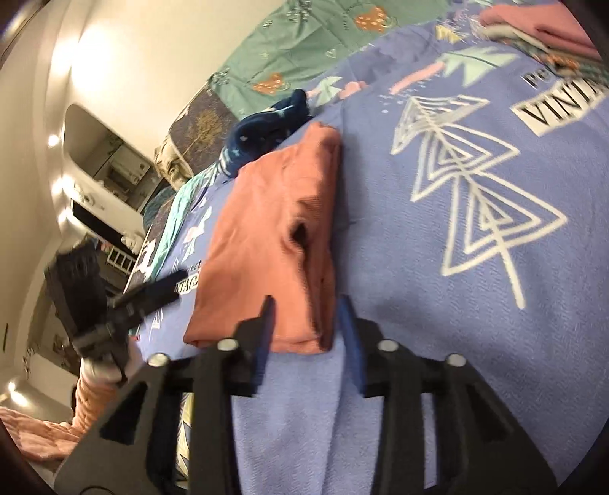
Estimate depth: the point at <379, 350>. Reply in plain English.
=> Roughly 7.5cm.
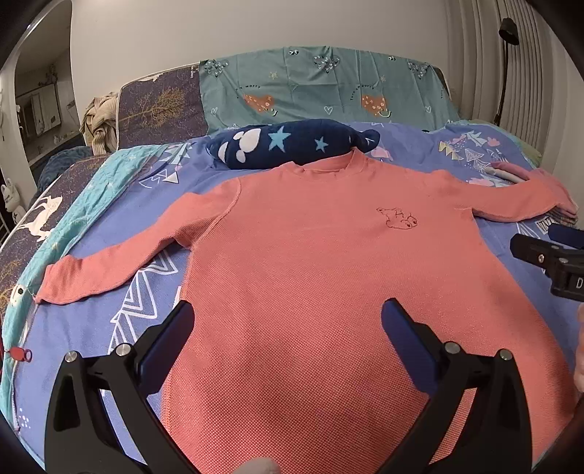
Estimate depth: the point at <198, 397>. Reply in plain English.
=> Roughly 12.3cm.
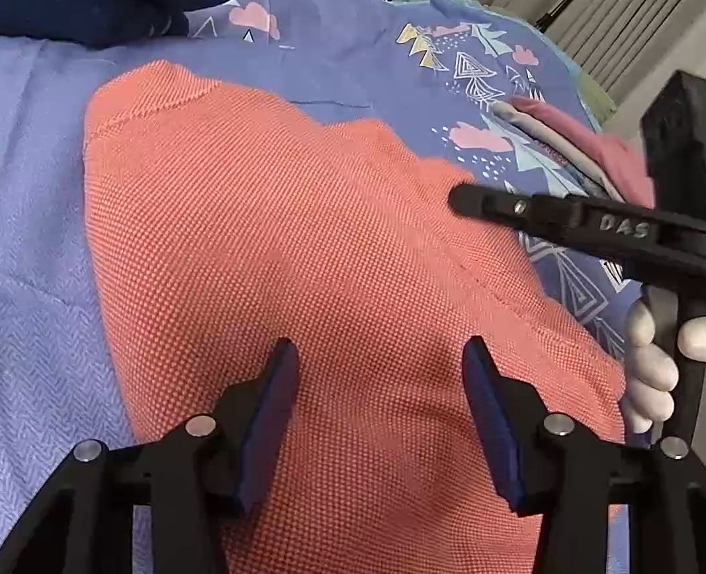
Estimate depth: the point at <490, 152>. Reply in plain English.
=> Roughly 34.6cm.
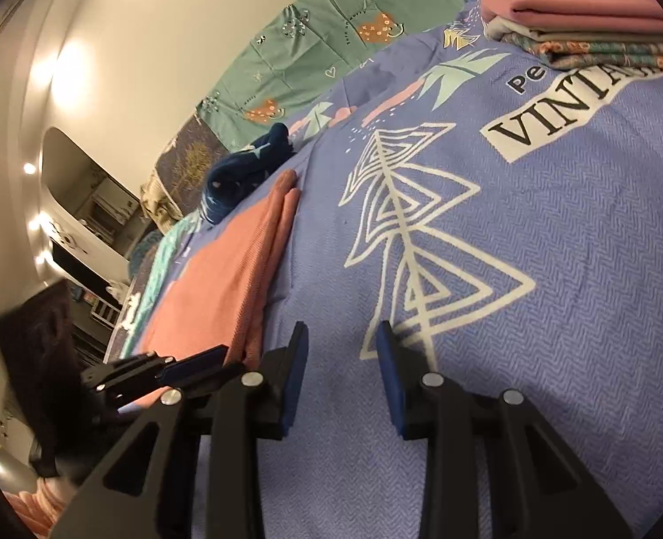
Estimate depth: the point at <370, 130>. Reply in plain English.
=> Roughly 24.0cm.
